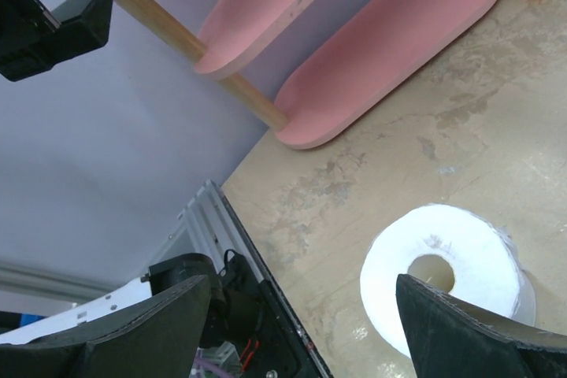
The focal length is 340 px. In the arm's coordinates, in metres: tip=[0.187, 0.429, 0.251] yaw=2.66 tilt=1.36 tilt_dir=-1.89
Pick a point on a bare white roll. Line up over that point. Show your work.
Bare white roll: pixel (439, 239)
Where the gripper would land: (458, 345)
Gap right in the image ~ 0.029 m, after correcting for the viewing angle (in raw pixels, the point is left of the landing spot)
Gap up in the image ~ 0.058 m
Image right, in the arm's axes = (cos(yaw), sin(yaw)) = (cos(2.66), sin(2.66)) = (-0.886, 0.463)
Image up, in the arm's axes = (-sin(yaw), cos(yaw)) = (-0.463, -0.886)
Move = gap right * image right + gap up * image up = 0.029 * (-0.886, 0.463) + 0.058 * (-0.463, -0.886) = (-0.053, -0.038) m
Target = tip + move = (0.187, 0.429) + (-0.053, -0.038) = (0.134, 0.391) m
Distance to move = sqrt((-0.053)**2 + (-0.038)**2) = 0.065 m
Lined up already (within 0.02 m)? 0.065 >= 0.02, so no
